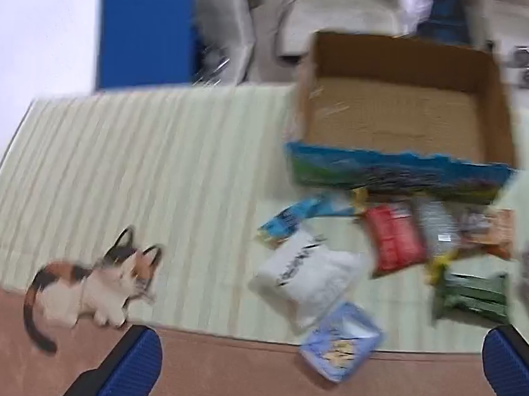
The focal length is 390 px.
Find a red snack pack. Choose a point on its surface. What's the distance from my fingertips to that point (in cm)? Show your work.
Where the fingertips would meet: at (321, 313), depth ≈ 13.1 cm
Red snack pack: at (390, 223), depth ≈ 54.8 cm
Forward = object depth - fingertip depth = 54.8 - 13.1 = 41.7 cm
Right of the fingertips ≈ 9.7 cm
Down from the fingertips ≈ -1.8 cm
Total distance = √(forward² + right² + down²) = √(41.7² + 9.7² + (-1.8)²) = 42.9 cm
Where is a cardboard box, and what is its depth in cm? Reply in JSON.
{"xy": [387, 114], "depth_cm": 66.4}
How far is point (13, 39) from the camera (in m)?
0.618
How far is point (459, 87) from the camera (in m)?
0.680
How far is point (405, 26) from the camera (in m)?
1.379
